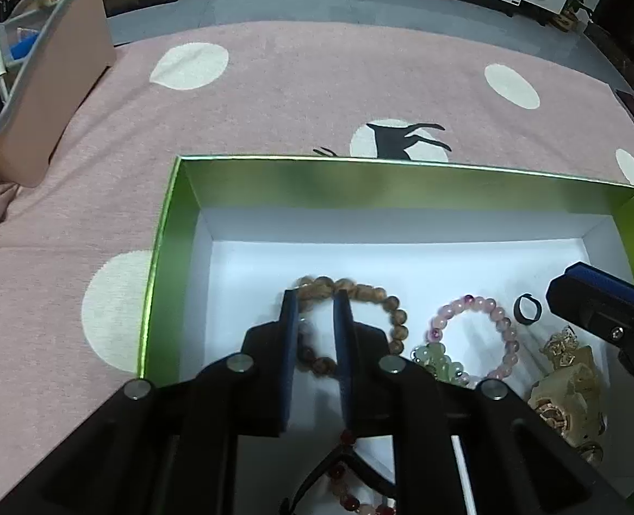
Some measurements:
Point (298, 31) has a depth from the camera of 26.2 cm.
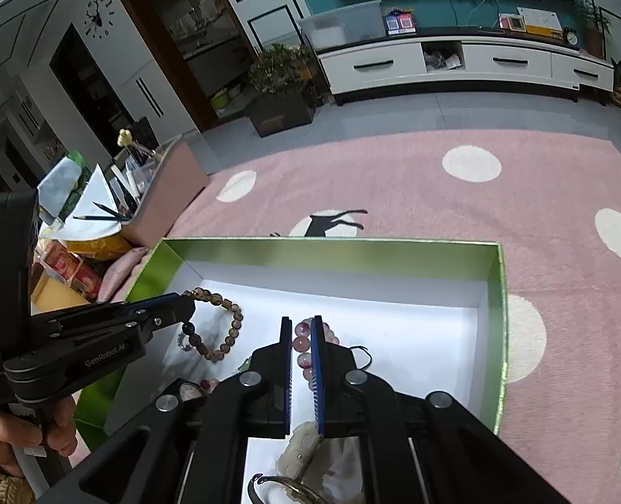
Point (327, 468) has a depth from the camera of 13.5 cm.
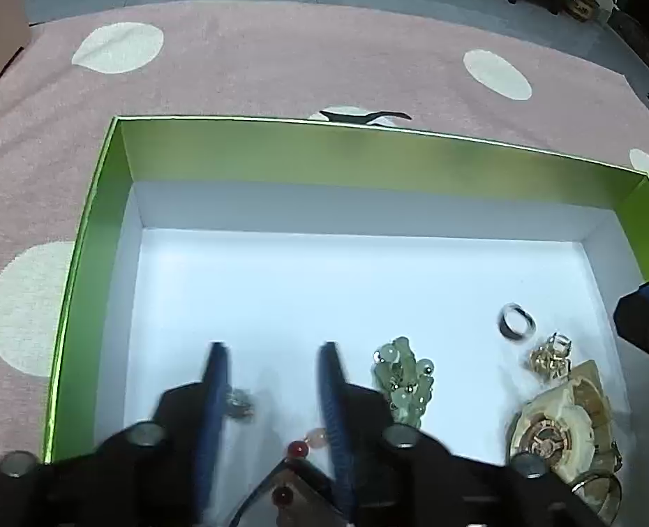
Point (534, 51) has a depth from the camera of 39.0 cm.
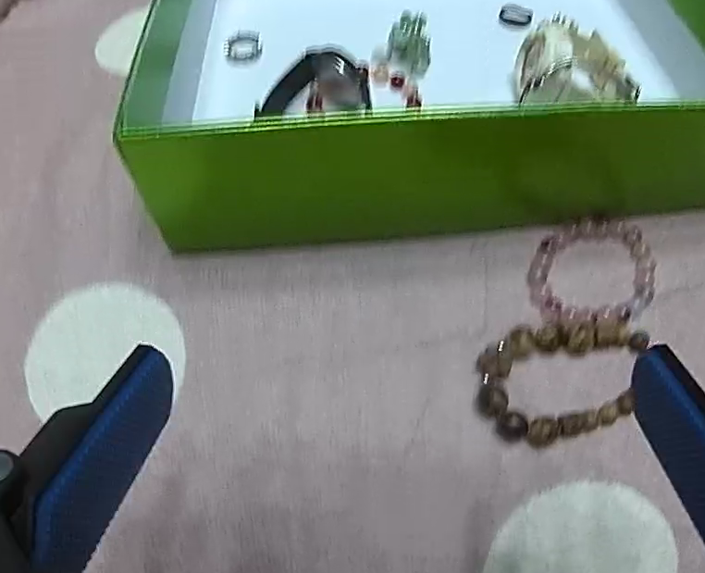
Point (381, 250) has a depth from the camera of 23.4 cm.
